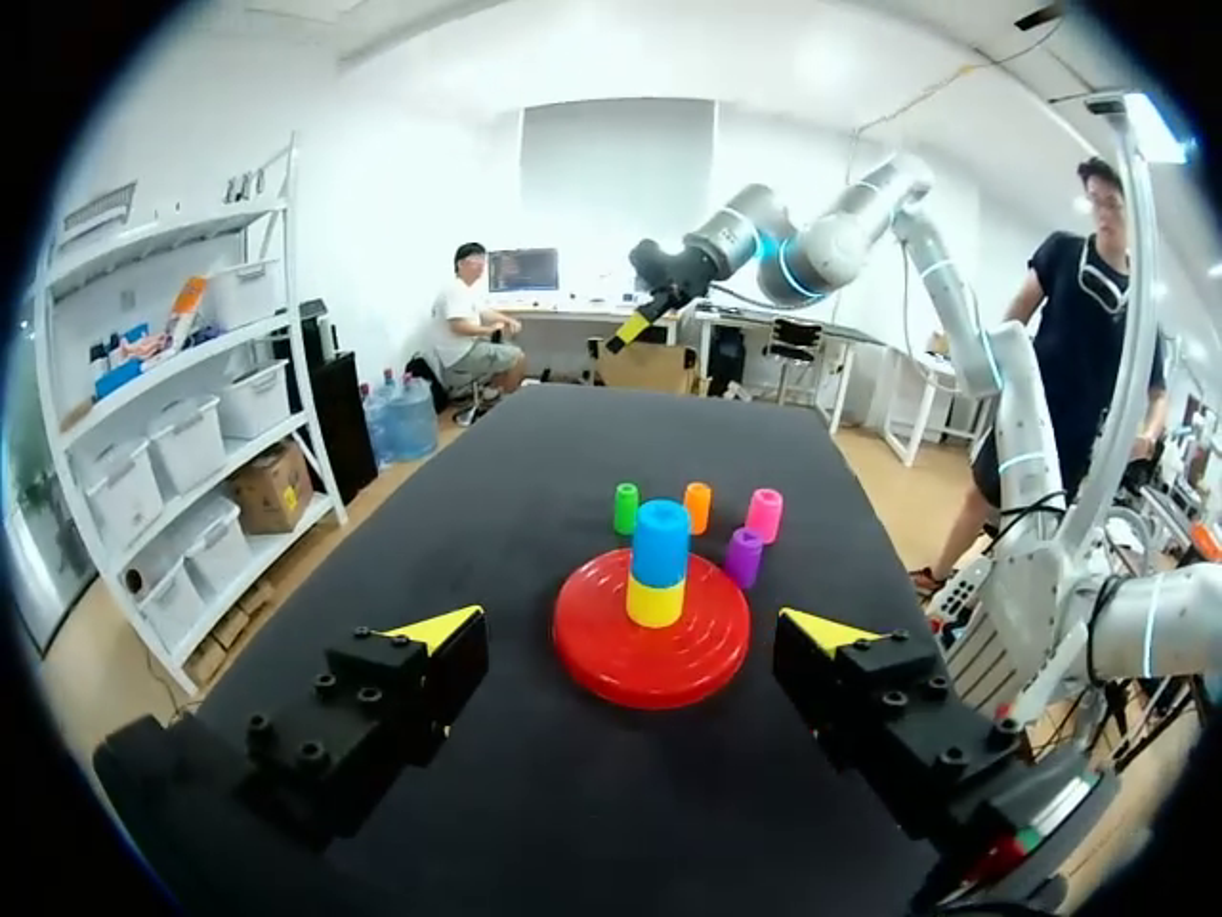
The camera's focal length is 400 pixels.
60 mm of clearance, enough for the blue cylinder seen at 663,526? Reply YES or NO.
YES.
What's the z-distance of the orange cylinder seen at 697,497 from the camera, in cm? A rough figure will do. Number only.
44
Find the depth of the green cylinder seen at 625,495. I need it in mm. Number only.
436
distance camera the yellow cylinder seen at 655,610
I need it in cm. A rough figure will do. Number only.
30
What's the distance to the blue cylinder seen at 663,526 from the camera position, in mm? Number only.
270
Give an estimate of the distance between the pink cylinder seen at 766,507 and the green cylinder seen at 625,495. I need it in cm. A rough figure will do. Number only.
16
